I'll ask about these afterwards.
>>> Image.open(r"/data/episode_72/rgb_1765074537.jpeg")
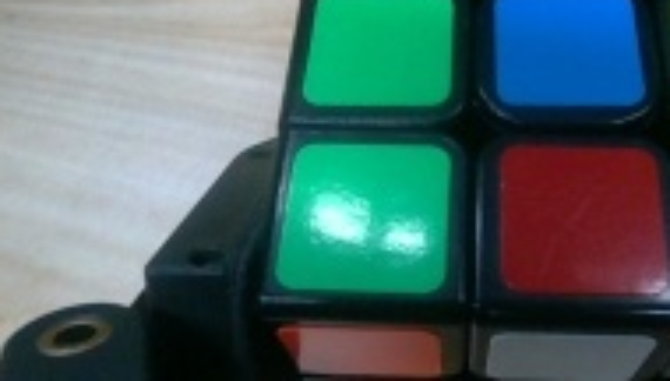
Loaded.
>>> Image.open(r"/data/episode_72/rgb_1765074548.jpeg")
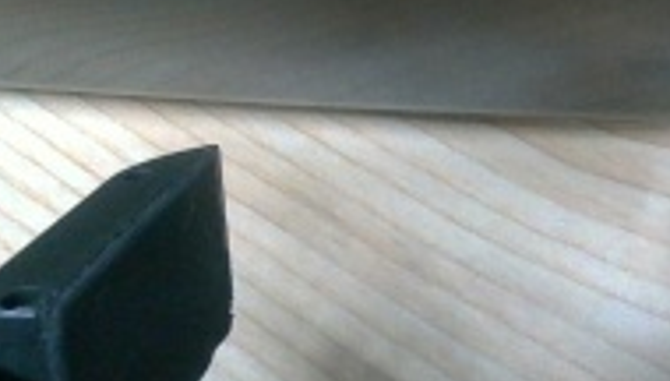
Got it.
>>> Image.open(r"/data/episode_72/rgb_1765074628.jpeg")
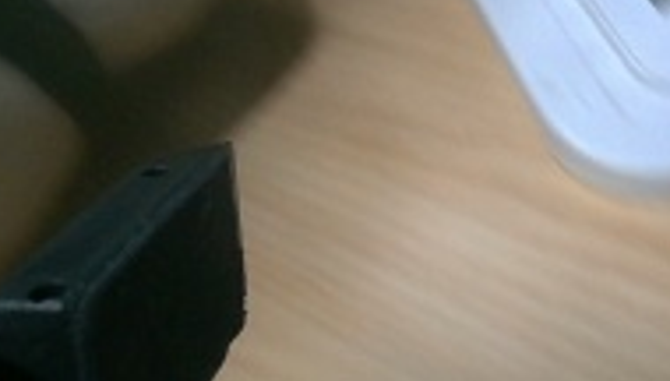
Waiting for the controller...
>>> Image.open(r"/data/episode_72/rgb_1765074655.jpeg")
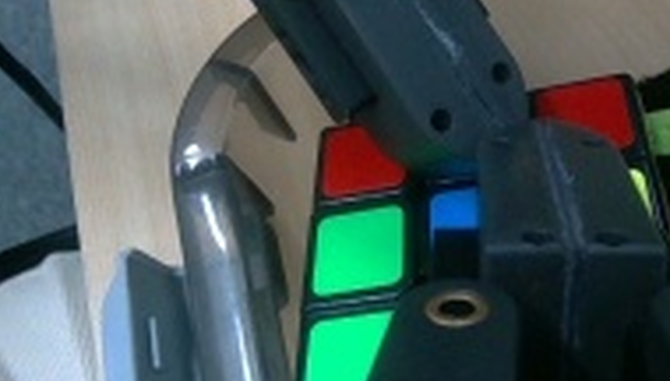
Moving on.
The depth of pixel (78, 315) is 0.350 metres.
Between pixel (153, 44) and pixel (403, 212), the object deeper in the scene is pixel (153, 44).
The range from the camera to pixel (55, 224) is 1.035 metres.
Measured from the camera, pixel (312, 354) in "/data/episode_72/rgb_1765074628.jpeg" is 0.233 metres away.
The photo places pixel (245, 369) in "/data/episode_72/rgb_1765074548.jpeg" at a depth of 0.124 metres.
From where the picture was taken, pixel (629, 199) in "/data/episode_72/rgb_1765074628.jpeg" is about 0.236 metres away.
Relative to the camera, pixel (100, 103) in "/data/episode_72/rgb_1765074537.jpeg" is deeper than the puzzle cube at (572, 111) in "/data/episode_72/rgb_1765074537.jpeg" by 0.125 metres.
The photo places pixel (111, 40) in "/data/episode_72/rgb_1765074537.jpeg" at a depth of 0.202 metres.
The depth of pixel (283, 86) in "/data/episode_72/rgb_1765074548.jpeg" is 0.118 metres.
